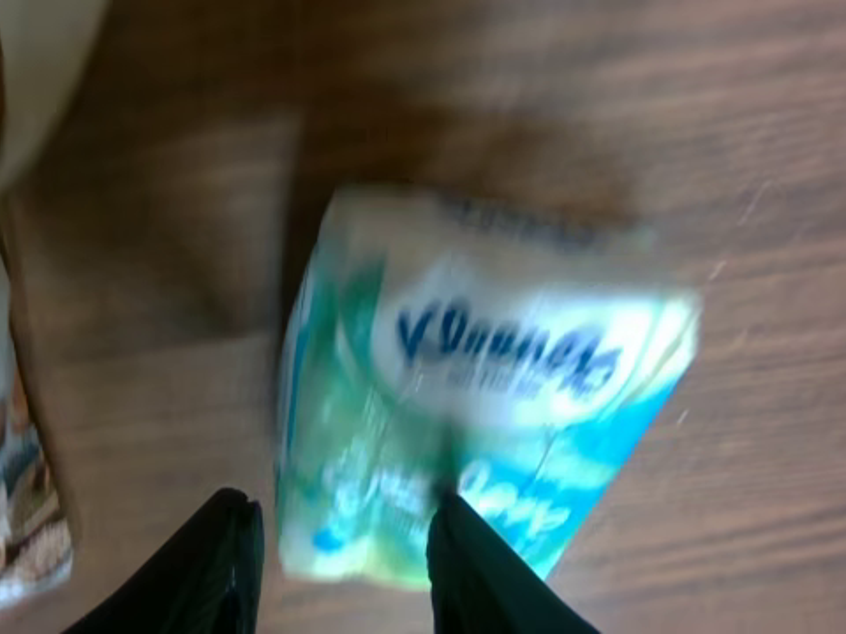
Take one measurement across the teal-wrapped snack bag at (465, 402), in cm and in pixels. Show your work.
Real span ≈ 5.5 cm
Opposite edges: (282, 368), (641, 435)
Apparent span = sqrt((641 - 282)^2 + (435 - 368)^2) = 365 px
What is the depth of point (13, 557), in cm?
12.0
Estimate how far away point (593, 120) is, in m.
0.083
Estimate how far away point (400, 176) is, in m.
0.089
